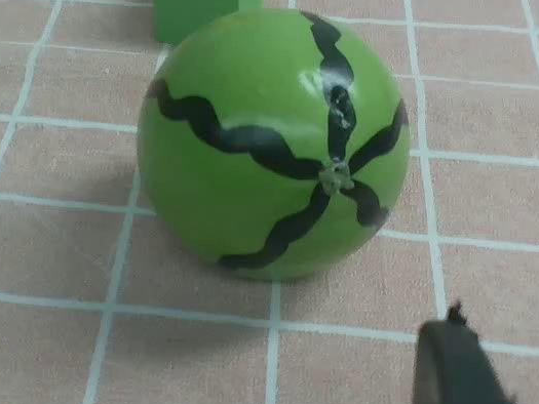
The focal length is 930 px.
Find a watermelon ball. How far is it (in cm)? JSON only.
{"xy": [273, 144], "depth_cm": 22.5}
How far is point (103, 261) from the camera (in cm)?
28.0
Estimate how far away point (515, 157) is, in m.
0.317
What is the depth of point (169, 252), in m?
0.283
